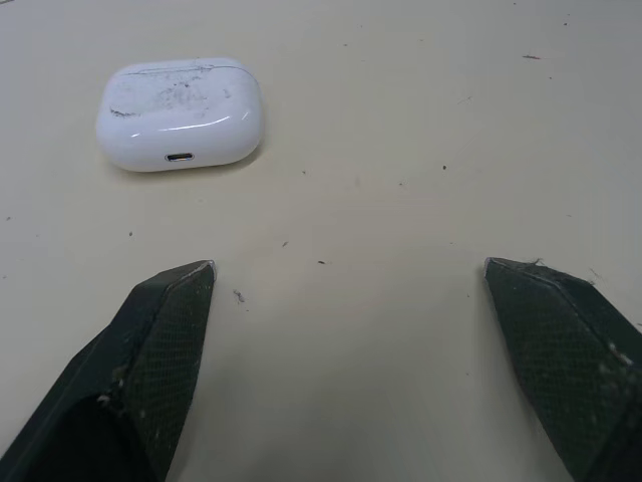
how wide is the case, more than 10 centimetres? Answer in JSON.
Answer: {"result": false}
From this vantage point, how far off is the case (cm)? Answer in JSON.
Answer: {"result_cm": 11.1}
